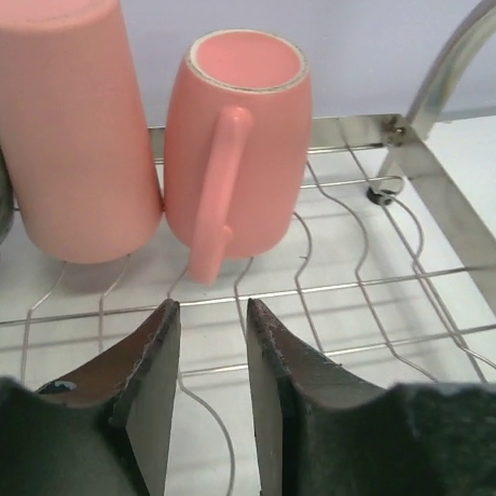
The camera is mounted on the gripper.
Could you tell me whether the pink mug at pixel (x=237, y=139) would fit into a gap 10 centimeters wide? yes
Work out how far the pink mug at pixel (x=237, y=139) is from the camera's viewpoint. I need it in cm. 18.8 centimeters
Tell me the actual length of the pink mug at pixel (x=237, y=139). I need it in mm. 119 millimeters
